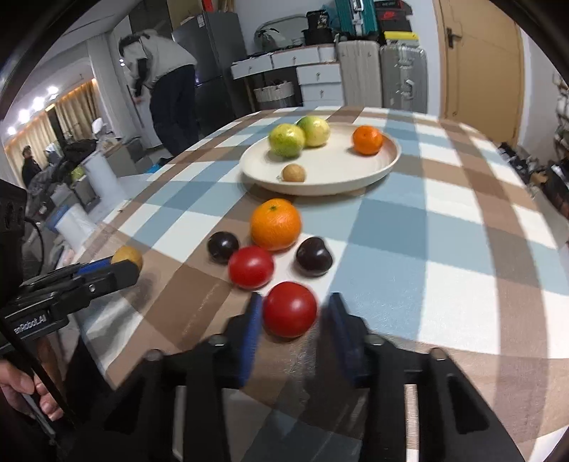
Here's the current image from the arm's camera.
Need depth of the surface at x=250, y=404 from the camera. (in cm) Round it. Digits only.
10
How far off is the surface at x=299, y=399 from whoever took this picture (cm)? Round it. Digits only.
10
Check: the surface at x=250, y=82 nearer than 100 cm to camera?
no
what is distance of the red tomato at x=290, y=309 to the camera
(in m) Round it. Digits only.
0.11
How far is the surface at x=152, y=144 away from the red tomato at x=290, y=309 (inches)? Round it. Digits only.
144
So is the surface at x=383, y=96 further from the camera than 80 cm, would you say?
yes
